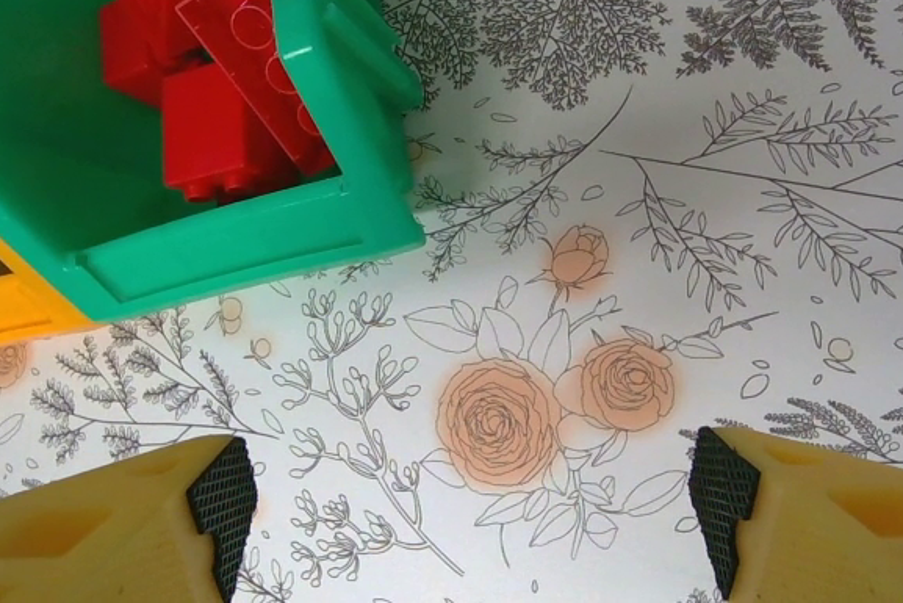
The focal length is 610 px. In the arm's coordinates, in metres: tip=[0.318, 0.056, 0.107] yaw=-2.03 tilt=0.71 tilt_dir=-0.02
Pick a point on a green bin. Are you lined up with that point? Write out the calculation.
Green bin: pixel (343, 104)
Where the gripper would land if lowered vertically: (579, 403)
Error right in the picture ≈ -0.039 m
Error up in the picture ≈ 0.073 m
Picture right, in the arm's axes = (cos(yaw), sin(yaw)) = (cos(-2.03), sin(-2.03)) = (-0.443, -0.896)
Picture up, in the arm's axes = (-sin(yaw), cos(yaw)) = (0.896, -0.443)
Move = error right · picture right + error up · picture up = -0.039 · (-0.443, -0.896) + 0.073 · (0.896, -0.443) = (0.083, 0.003) m
New position = tip + move = (0.318, 0.056) + (0.083, 0.003) = (0.401, 0.059) m
Distance to move = √(0.083² + 0.003²) = 0.083 m
Lined up (within 0.02 m)? 0.083 ≥ 0.02, so no
